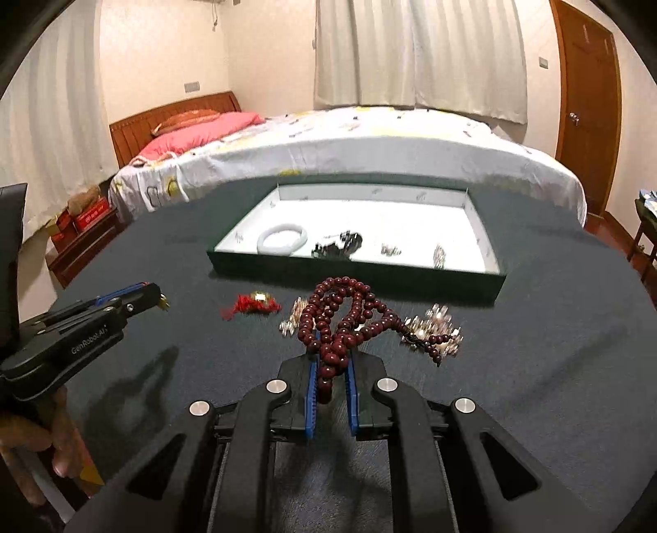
viewer distance to point 429,213 (centimeters) ... 34.7
point 124,310–point 376,345 distance (centimeters) ... 18.9
more remote of point 376,345 and point 294,387 ... point 376,345
point 124,310 distance from lens (centimeters) ... 12.0
camera-to-point 267,324 distance (centimeters) ... 22.4
depth of point 261,247 (centimeters) ... 31.5
camera depth of point 358,457 (centimeters) ... 12.9
